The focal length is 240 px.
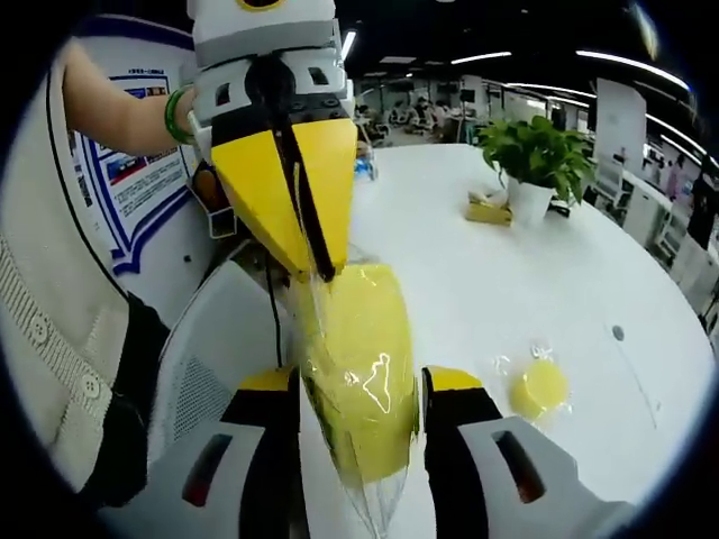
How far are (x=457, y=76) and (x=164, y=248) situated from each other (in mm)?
6215

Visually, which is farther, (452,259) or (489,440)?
(452,259)

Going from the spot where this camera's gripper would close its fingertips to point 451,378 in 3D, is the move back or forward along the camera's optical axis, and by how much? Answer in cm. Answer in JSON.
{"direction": "back", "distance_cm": 3.9}

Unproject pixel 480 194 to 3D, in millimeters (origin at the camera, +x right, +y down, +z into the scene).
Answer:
(338, -200, 592)

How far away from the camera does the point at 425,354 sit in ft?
1.08

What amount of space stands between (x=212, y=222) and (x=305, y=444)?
195.5 cm

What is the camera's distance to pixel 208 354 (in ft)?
0.77

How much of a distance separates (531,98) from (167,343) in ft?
21.34

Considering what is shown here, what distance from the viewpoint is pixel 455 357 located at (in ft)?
1.03

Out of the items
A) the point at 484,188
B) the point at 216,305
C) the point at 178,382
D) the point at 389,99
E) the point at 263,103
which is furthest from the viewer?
the point at 389,99

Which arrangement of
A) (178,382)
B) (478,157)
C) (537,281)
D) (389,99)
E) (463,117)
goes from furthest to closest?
(389,99)
(463,117)
(478,157)
(537,281)
(178,382)

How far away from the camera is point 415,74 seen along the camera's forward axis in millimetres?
4177

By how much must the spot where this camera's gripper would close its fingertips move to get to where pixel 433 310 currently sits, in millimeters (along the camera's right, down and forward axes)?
(114, 23, 266)

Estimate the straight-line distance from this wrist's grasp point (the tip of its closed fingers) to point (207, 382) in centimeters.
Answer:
23.1

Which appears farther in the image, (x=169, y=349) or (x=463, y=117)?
(x=463, y=117)

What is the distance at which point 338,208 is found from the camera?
61 millimetres

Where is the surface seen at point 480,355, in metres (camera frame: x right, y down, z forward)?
(0.180, 0.137, 0.308)

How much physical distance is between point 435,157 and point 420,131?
14.647ft

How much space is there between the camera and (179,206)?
5.075ft

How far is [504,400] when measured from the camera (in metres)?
0.24

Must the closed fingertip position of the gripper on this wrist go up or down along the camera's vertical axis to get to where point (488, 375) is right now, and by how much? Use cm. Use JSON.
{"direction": "down", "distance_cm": 10.4}

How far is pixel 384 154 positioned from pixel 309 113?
4.893ft

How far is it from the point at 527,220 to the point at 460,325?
1.473 ft

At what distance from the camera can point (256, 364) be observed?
29.6 cm

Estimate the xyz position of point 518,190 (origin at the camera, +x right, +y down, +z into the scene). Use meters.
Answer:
(0.439, -0.209, 0.533)

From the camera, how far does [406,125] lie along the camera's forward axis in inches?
193.99

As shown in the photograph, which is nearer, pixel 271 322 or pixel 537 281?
pixel 271 322
